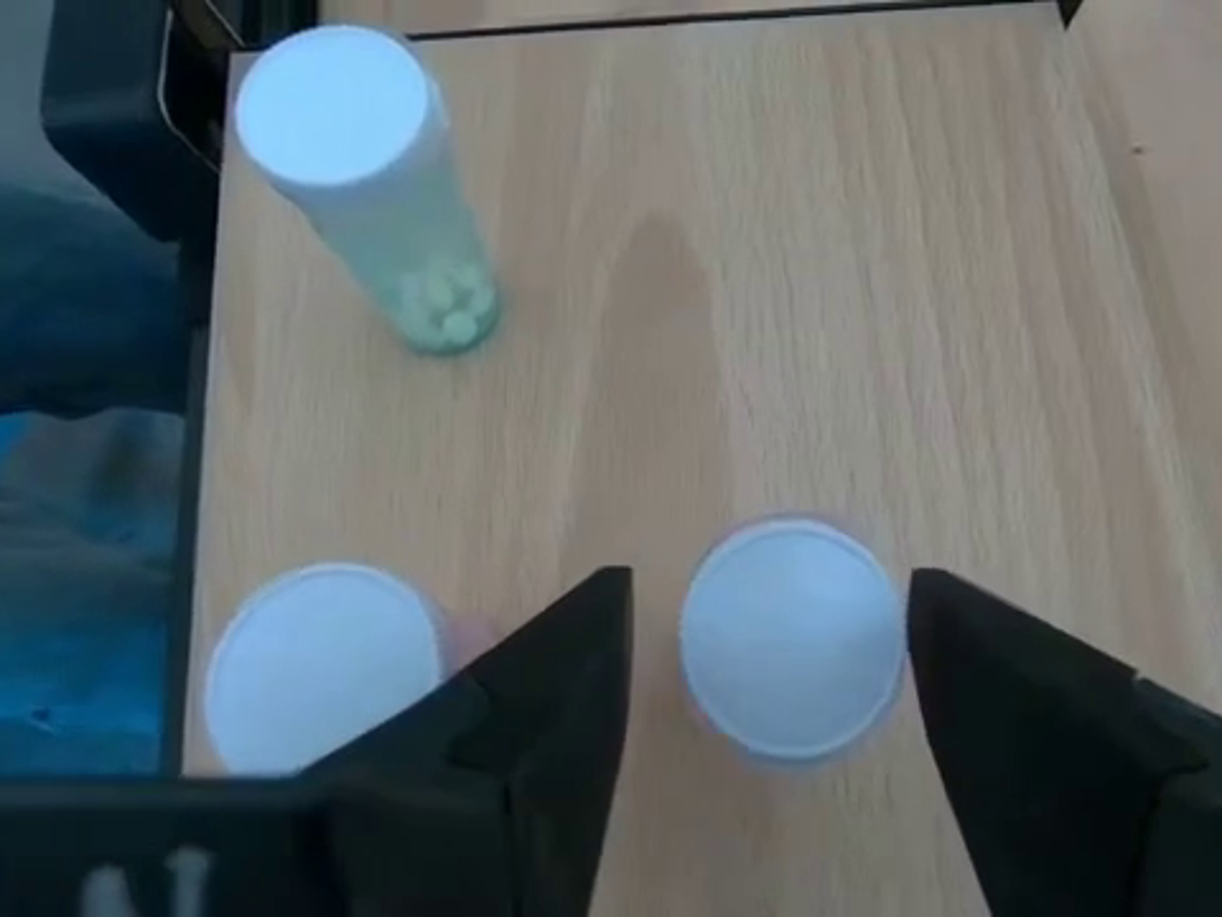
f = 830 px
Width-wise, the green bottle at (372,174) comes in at 24mm.
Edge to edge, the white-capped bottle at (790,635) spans 25mm.
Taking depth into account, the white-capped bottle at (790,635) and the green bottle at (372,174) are 81mm apart.
